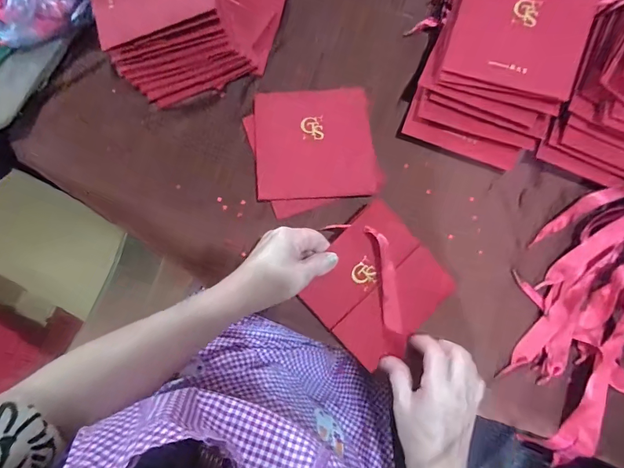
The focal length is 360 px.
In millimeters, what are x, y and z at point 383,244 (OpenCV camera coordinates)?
(77, 12, 393)

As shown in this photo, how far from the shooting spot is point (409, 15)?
0.50 metres

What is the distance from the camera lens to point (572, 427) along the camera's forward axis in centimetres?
39.3

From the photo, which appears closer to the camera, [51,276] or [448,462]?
[448,462]

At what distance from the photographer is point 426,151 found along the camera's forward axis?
46.1 centimetres

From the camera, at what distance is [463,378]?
1.185 feet

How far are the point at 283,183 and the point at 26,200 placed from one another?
62.1cm

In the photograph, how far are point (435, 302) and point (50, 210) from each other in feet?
2.64

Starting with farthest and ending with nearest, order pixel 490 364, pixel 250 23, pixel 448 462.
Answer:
pixel 250 23 → pixel 490 364 → pixel 448 462

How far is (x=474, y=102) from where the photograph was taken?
1.414ft

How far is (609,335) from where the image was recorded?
1.307 feet

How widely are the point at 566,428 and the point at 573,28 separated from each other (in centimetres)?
43.8

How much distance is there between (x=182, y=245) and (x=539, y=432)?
45.0 cm

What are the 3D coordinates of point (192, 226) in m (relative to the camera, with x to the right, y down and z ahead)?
(-0.144, -0.009, 0.429)

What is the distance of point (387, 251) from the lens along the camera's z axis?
395mm

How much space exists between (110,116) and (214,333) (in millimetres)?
299

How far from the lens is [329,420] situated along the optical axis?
1.304ft

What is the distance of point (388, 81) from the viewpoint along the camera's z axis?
0.48 meters

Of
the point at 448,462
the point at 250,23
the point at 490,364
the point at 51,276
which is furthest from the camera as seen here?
the point at 51,276

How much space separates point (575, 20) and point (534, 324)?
1.121ft

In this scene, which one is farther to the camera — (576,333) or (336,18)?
(336,18)

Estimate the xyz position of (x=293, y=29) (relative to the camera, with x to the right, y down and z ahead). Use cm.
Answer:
(-2.6, -27.8, 48.8)
